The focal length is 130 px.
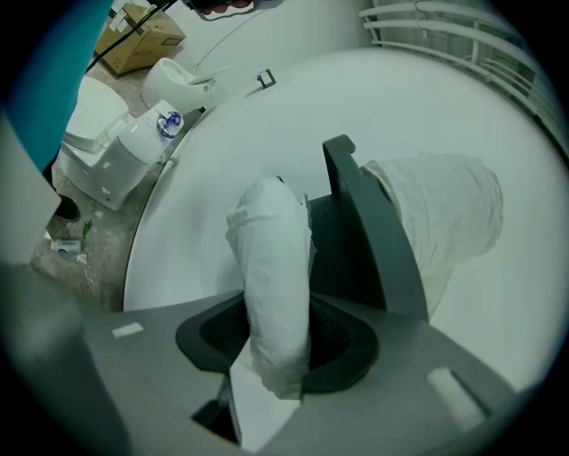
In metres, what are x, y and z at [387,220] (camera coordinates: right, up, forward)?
(0.060, 0.003, 0.065)

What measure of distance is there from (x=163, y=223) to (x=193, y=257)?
0.302 meters

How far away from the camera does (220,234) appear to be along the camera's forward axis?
0.257 m

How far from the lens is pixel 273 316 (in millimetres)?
72

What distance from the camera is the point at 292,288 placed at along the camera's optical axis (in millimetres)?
76

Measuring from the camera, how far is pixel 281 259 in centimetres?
7.6

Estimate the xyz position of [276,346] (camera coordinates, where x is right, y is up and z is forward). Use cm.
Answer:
(-0.4, -7.7, 6.8)

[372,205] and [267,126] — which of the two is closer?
[372,205]

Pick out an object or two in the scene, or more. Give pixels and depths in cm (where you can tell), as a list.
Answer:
- full roll (444,223)
- holder (368,236): 8.0 cm

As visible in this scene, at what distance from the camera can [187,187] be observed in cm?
42.6

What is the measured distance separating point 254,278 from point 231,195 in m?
0.256

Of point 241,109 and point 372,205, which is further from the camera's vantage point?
point 241,109

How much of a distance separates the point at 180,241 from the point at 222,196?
17.9cm

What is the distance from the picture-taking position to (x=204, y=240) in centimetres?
27.0

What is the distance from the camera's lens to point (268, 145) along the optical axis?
31.0 cm

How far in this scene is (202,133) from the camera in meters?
0.716

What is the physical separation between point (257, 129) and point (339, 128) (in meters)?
0.265

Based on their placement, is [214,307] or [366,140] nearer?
[214,307]
